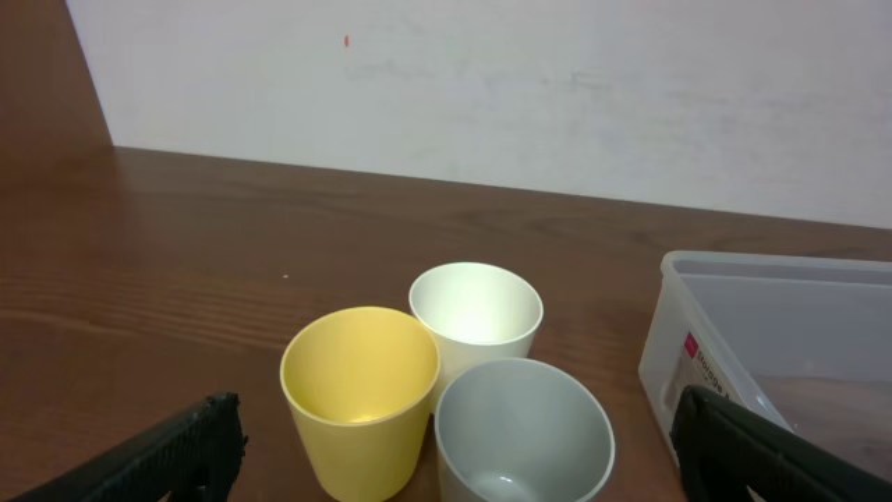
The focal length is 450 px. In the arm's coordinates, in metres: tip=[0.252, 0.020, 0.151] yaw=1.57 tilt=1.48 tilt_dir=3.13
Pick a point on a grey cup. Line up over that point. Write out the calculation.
Grey cup: pixel (524, 432)
Spot straight below the gripper: below the picture
Gap right in the picture ≈ 0.053 m
Gap up in the picture ≈ 0.091 m
Picture right, in the arm's axes = (cos(yaw), sin(yaw)) = (cos(1.57), sin(1.57)) = (0.001, 1.000)
Picture up, in the arm's axes = (-sin(yaw), cos(yaw)) = (-1.000, 0.001)
Move = gap right · picture right + gap up · picture up = 0.053 · (0.001, 1.000) + 0.091 · (-1.000, 0.001) = (-0.091, 0.053) m
Goal = tip + move = (0.252, 0.020) + (-0.091, 0.053) = (0.161, 0.073) m
Distance to move = √((-0.091)² + 0.053²) = 0.105 m
Lined up to begin with (within 0.02 m)? 0.105 ≥ 0.02, so no
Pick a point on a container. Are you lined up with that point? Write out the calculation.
Container: pixel (772, 325)
Spot straight below the gripper: below the picture
Gap right in the picture ≈ 0.233 m
Gap up in the picture ≈ 0.172 m
Picture right, in the arm's axes = (cos(yaw), sin(yaw)) = (cos(1.57), sin(1.57)) = (0.001, 1.000)
Picture up, in the arm's axes = (-sin(yaw), cos(yaw)) = (-1.000, 0.001)
Move = gap right · picture right + gap up · picture up = 0.233 · (0.001, 1.000) + 0.172 · (-1.000, 0.001) = (-0.172, 0.233) m
Goal = tip + move = (0.252, 0.020) + (-0.172, 0.233) = (0.080, 0.253) m
Distance to move = √((-0.172)² + 0.233²) = 0.290 m
Lined up (within 0.02 m)? 0.290 ≥ 0.02, so no
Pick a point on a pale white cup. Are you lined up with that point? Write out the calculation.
Pale white cup: pixel (475, 304)
Spot straight below the gripper: below the picture
Gap right in the picture ≈ 0.029 m
Gap up in the picture ≈ 0.177 m
Picture right, in the arm's axes = (cos(yaw), sin(yaw)) = (cos(1.57), sin(1.57)) = (0.001, 1.000)
Picture up, in the arm's axes = (-sin(yaw), cos(yaw)) = (-1.000, 0.001)
Move = gap right · picture right + gap up · picture up = 0.029 · (0.001, 1.000) + 0.177 · (-1.000, 0.001) = (-0.177, 0.029) m
Goal = tip + move = (0.252, 0.020) + (-0.177, 0.029) = (0.075, 0.049) m
Distance to move = √((-0.177)² + 0.029²) = 0.179 m
Lined up (within 0.02 m)? 0.179 ≥ 0.02, so no
